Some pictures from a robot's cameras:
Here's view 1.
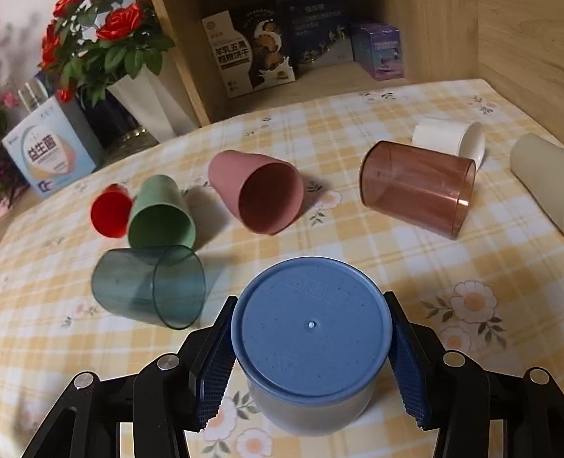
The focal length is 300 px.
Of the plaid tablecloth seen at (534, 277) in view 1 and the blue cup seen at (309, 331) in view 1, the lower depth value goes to the blue cup.
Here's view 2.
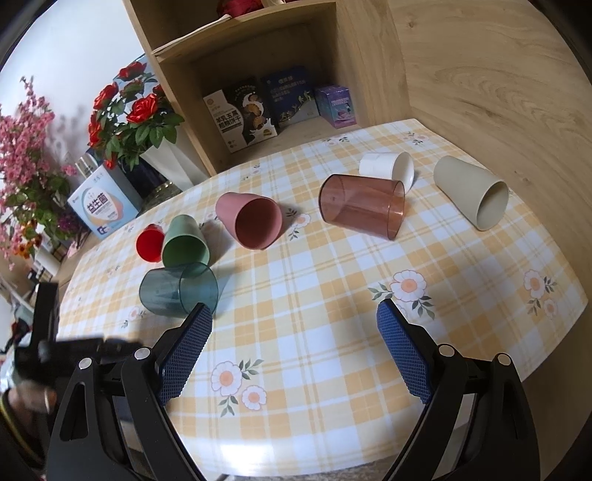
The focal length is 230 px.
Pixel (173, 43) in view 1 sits 16.0 in from the camera.
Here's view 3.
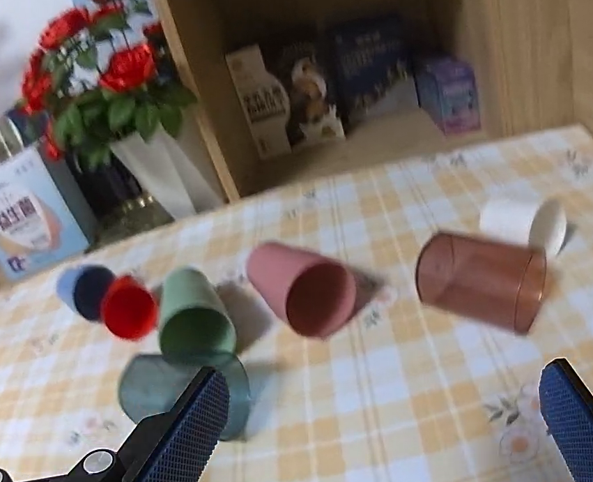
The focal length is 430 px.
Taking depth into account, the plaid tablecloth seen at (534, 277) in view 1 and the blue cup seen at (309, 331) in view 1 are 8.6 in apart.
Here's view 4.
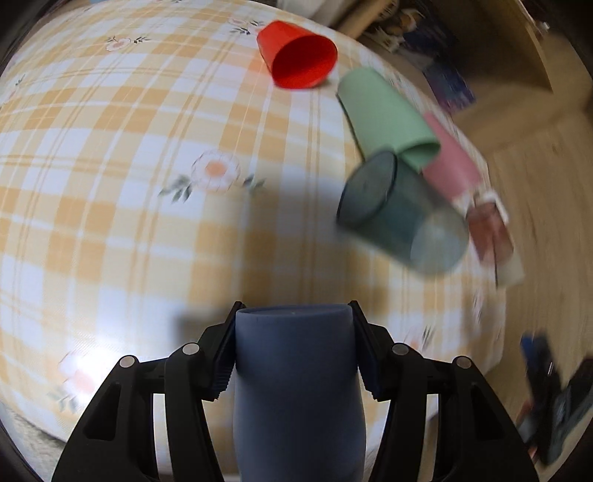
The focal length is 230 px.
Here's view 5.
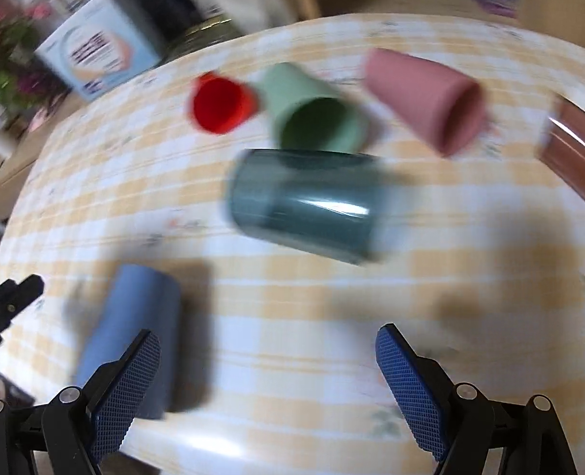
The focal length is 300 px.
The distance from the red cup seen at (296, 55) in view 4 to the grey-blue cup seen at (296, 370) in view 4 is 9.6 in.
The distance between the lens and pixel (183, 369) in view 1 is 2.9 in.
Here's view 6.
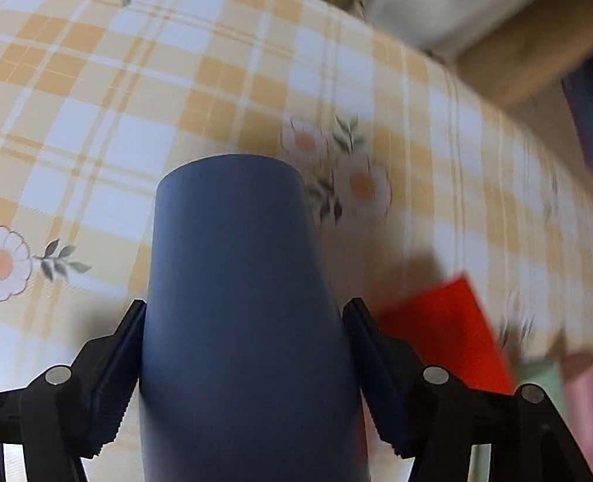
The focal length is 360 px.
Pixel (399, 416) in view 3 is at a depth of 11.3 in.
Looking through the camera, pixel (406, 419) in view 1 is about 6.0 in away.
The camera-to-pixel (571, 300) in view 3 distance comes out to 12.2 in.
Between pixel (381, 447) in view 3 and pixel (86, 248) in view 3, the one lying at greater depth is pixel (86, 248) in view 3.
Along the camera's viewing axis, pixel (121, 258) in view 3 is 25.7 in out.
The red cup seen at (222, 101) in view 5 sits 11.7 in from the camera.
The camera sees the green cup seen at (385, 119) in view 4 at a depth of 6.1 in.
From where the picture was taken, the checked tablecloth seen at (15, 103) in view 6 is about 4.7 in away.
